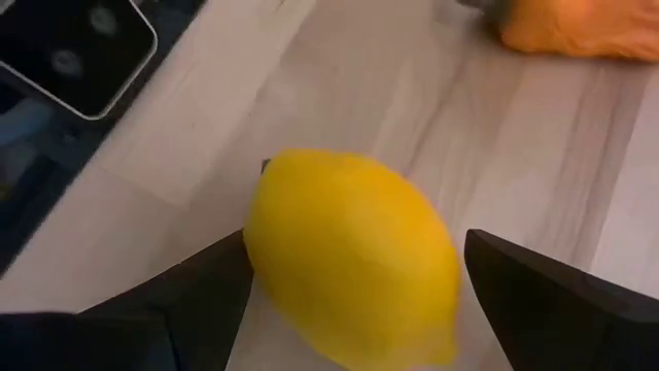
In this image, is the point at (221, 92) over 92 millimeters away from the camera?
Yes
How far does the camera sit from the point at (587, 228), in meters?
0.119 meters
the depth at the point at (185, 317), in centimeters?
6.3 centimeters
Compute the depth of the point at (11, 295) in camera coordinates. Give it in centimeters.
11.3 centimeters
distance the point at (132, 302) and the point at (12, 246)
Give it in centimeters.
9.5 centimeters
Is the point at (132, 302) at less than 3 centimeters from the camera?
No
